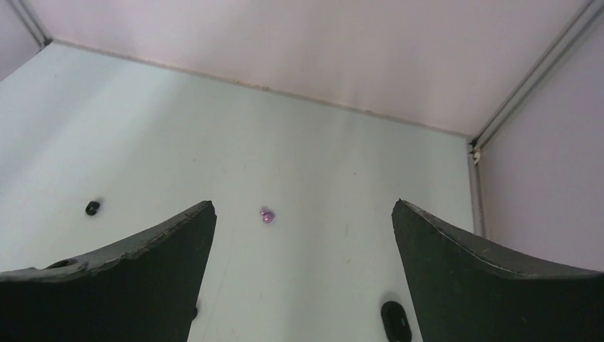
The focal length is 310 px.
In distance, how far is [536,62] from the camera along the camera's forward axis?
1.893 ft

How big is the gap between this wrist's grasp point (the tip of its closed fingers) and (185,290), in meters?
0.063

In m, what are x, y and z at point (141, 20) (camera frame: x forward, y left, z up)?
(0.718, 0.387, 0.360)

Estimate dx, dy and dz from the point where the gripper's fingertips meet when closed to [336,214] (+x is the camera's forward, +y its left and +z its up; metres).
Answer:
(0.438, -0.062, -0.064)

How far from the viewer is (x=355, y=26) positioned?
2.001 ft

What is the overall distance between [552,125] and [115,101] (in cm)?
88.9

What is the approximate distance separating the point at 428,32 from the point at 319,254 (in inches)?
18.43

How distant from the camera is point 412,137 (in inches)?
28.45

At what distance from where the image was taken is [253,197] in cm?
59.3

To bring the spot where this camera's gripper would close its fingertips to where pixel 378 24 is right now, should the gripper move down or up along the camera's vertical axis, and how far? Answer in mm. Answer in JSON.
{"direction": "up", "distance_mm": 307}

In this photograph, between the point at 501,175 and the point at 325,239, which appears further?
the point at 501,175

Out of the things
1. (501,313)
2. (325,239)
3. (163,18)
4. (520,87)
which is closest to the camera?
(501,313)

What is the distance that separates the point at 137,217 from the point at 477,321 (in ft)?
1.926

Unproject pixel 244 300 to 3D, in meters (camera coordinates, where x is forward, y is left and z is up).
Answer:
(0.486, 0.095, -0.203)

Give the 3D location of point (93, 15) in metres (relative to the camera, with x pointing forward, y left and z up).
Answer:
(0.742, 0.517, 0.384)

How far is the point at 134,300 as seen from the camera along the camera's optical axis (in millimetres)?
80

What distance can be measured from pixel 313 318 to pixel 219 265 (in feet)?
0.580

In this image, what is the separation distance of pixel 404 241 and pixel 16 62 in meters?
1.080

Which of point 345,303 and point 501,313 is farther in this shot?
point 345,303

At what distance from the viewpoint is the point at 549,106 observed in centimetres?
53.9

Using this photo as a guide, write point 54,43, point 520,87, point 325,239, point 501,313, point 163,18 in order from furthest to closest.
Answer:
point 54,43
point 163,18
point 520,87
point 325,239
point 501,313

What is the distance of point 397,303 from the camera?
48.8 centimetres

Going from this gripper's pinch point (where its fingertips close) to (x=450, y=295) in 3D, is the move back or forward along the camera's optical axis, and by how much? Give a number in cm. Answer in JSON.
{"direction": "back", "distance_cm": 5.8}

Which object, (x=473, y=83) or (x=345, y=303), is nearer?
(x=345, y=303)

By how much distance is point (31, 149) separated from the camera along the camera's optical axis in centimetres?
61.3

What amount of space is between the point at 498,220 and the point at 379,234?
0.244 metres

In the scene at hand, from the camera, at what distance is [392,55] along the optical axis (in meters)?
0.639
